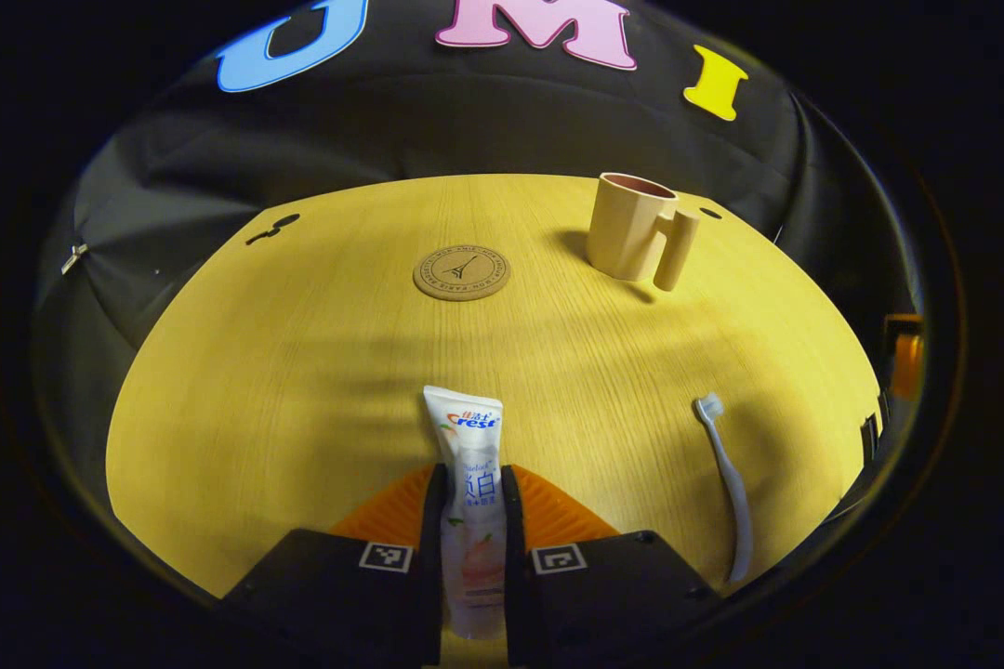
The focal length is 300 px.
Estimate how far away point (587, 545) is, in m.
0.061
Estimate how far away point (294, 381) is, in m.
0.196
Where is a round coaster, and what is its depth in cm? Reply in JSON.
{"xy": [463, 272], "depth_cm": 27.9}
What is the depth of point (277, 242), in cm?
36.5
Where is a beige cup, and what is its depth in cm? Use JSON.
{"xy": [640, 224], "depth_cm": 21.9}
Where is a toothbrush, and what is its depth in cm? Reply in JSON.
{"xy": [706, 405], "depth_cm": 15.8}
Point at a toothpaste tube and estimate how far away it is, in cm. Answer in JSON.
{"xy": [467, 416], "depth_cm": 14.5}
